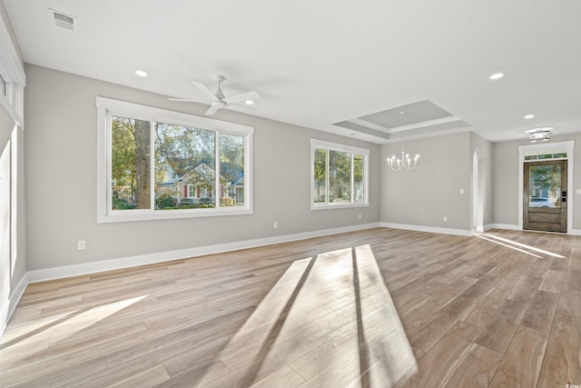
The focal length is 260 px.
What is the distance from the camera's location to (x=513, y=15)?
2.43 metres

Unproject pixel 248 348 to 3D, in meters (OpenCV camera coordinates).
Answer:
(-0.31, 1.15, 1.97)

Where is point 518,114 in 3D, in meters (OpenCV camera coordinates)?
(4.71, -1.63, 5.46)

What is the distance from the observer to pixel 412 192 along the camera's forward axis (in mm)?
8016

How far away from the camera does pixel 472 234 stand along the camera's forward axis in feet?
22.7

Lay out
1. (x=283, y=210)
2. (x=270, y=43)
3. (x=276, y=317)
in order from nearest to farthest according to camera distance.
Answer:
(x=276, y=317) → (x=270, y=43) → (x=283, y=210)

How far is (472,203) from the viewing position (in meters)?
6.98

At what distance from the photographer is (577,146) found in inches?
277

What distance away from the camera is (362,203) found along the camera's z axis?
8.13m

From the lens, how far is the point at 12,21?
2564 millimetres

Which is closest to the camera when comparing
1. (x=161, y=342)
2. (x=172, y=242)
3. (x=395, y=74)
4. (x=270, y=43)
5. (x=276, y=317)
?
(x=161, y=342)

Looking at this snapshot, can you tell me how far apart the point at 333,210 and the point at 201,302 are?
4992mm

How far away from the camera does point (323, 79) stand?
385 cm

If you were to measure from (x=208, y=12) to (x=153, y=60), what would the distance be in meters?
1.26

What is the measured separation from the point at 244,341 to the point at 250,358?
0.23 m

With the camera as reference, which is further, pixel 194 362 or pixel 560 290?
pixel 560 290

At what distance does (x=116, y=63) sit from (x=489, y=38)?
4332 millimetres

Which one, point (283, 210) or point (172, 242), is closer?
point (172, 242)

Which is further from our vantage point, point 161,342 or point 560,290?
point 560,290

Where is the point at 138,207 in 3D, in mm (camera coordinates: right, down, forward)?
(-2423, 217, 4215)

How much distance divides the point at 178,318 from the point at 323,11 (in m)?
3.11

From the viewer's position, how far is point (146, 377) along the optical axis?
5.49 ft

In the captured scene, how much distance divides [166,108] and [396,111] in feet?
15.6
